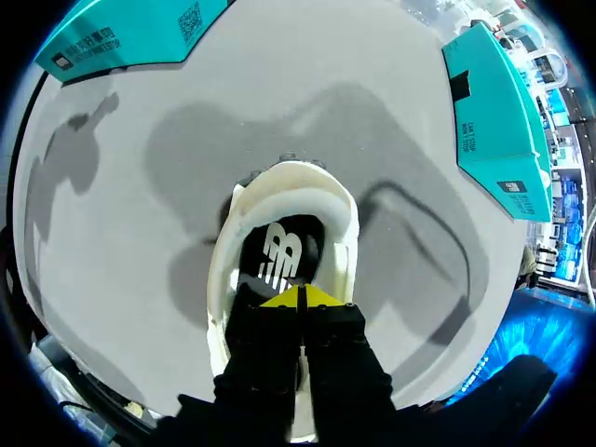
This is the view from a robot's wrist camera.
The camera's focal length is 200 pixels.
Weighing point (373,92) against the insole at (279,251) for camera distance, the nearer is the insole at (279,251).
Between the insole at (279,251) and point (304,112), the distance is 138 millimetres.
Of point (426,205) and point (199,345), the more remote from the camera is point (426,205).
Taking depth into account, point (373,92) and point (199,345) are 365 millimetres apart.
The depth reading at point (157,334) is 158 millimetres.
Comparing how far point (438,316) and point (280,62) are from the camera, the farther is point (438,316).
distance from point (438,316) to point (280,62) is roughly 425 millimetres
